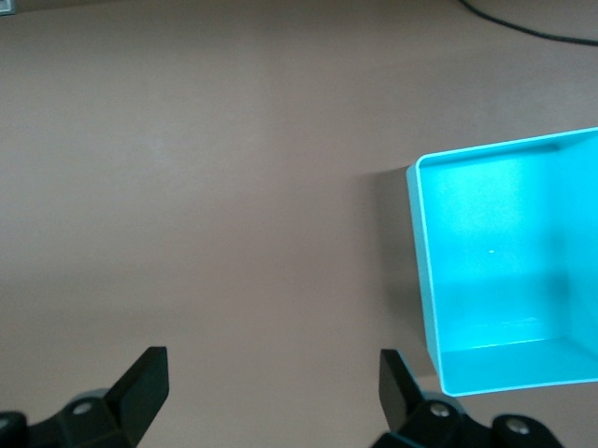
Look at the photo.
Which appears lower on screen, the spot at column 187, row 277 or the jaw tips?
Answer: the jaw tips
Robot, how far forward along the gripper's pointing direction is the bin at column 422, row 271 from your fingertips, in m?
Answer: 0.344 metres
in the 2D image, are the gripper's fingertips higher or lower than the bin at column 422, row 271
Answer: lower
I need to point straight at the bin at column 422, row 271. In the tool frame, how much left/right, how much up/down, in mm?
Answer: 187 millimetres to the right, then 45 millimetres down
